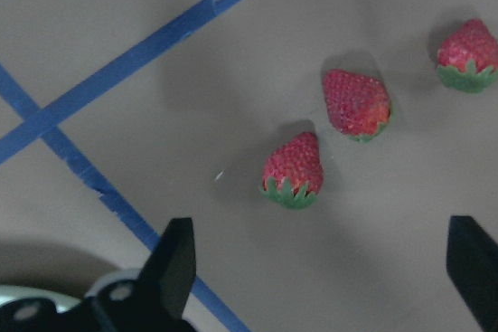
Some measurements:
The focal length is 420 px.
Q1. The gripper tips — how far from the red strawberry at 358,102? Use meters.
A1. approx. 0.065 m

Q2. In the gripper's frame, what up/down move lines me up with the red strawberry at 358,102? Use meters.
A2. up: 0.040 m

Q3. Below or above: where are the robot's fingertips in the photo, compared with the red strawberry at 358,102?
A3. below

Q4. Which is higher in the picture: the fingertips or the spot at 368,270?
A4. the fingertips

